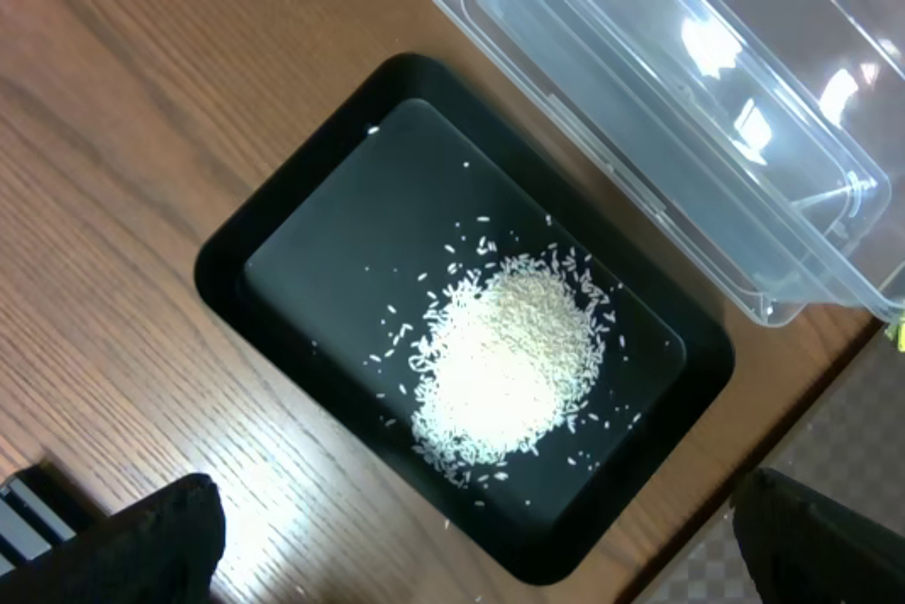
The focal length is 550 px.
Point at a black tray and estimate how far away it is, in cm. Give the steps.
Position in the image: (416, 163)
Opposite edges: (293, 156), (650, 474)
Apparent span = √((650 - 293)² + (474 - 156)²) = 478 px
Actual span ≈ 29.5 cm
Distance from the camera = focal length · actual span / apparent span = 550 · 29.5 / 478 = 33.9 cm
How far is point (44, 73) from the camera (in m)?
0.330
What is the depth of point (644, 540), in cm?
35.4
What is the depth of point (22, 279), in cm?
32.3
